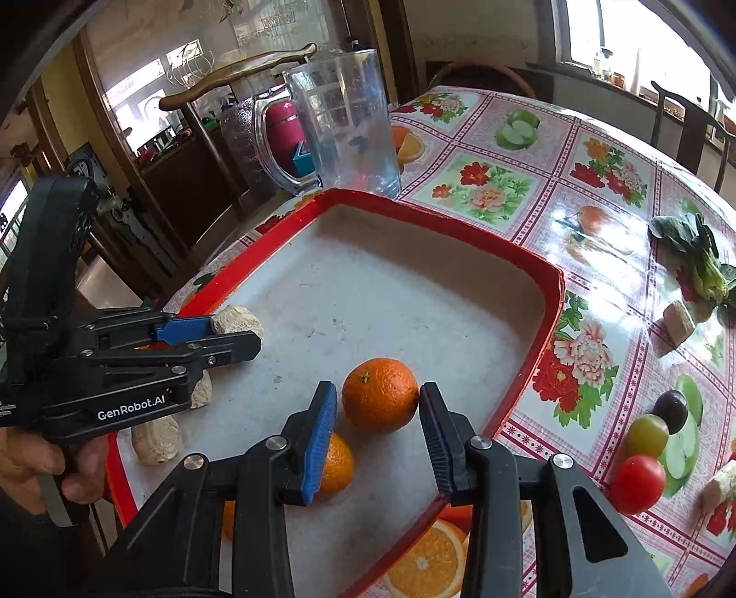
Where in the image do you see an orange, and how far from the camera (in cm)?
(379, 393), 11.3 cm

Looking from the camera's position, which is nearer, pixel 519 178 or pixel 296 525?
pixel 296 525

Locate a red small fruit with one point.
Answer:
(639, 476)

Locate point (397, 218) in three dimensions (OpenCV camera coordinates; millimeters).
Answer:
(17, -75, 208)

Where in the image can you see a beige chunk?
(678,322)

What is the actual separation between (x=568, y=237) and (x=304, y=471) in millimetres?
244

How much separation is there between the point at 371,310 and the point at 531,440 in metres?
0.12

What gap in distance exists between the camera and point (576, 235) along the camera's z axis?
189mm

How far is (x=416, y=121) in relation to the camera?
28.7 centimetres

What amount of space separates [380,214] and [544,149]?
0.710ft

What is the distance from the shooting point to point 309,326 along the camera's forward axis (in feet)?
0.60

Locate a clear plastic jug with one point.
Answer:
(342, 124)

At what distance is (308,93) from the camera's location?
166 millimetres

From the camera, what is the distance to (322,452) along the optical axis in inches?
3.44

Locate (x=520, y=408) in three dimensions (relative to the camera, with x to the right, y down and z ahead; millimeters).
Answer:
(77, 49, 130)

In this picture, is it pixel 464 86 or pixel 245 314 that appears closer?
pixel 245 314

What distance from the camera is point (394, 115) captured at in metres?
0.30

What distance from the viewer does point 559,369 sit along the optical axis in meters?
0.14

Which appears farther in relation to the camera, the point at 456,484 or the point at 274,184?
the point at 274,184

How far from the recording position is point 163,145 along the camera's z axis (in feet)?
2.44

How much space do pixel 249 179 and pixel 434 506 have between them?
2.348ft
